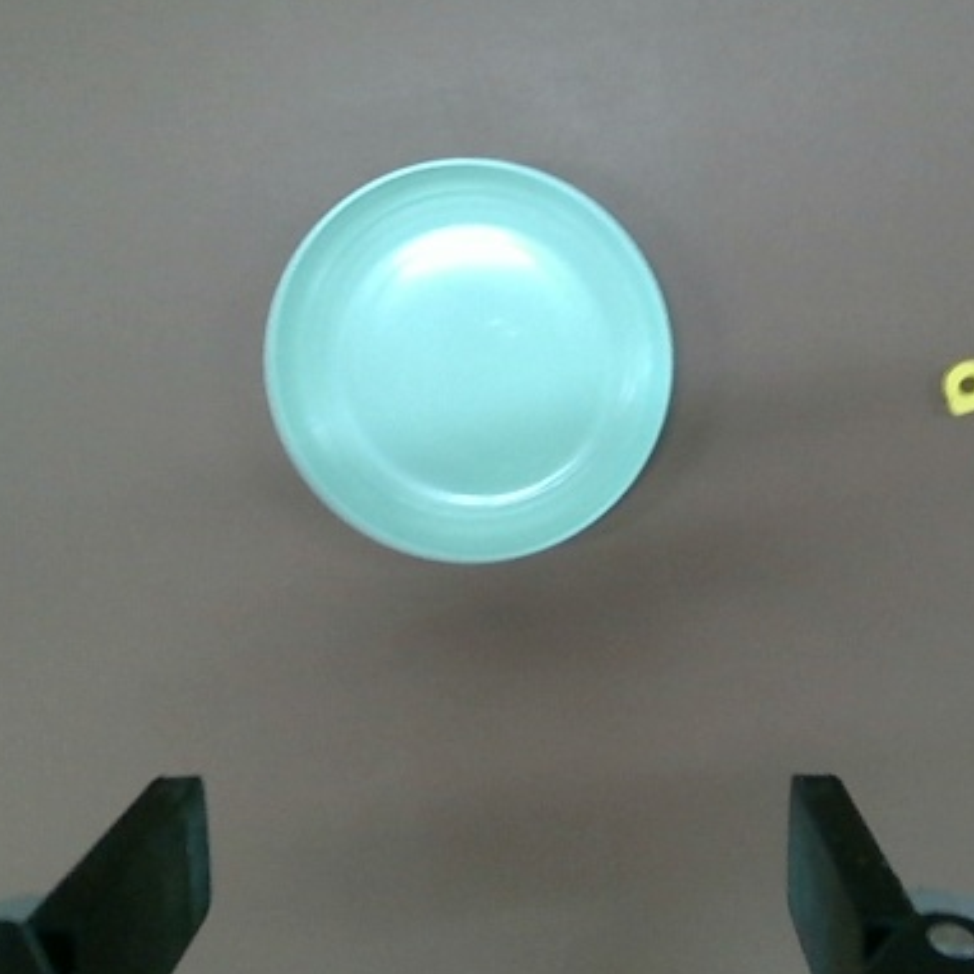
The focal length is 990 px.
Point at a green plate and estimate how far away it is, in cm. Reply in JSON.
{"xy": [470, 360], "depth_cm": 50.2}
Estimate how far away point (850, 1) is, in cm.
47.6
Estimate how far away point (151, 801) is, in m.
0.139
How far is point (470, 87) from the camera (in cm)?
48.4
